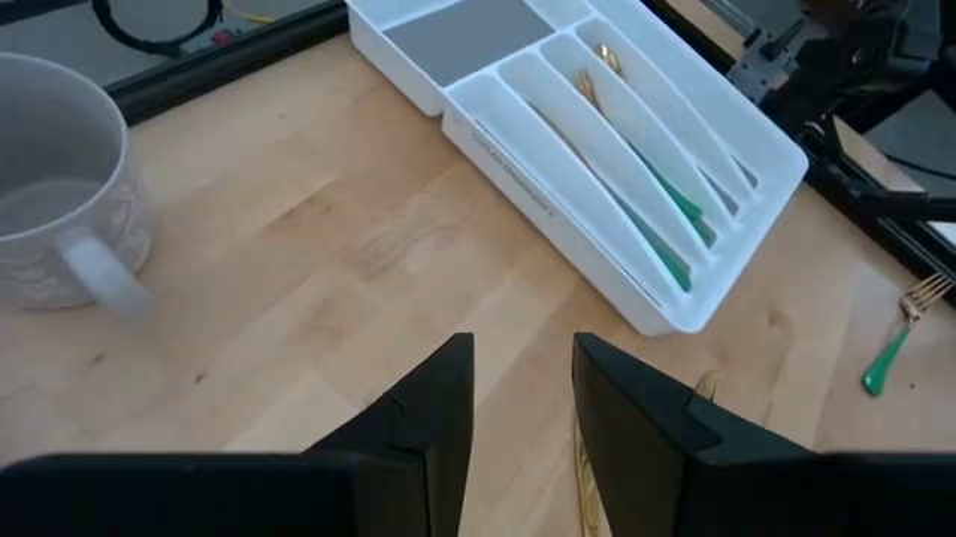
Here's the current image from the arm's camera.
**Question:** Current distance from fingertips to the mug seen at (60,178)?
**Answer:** 323 mm.

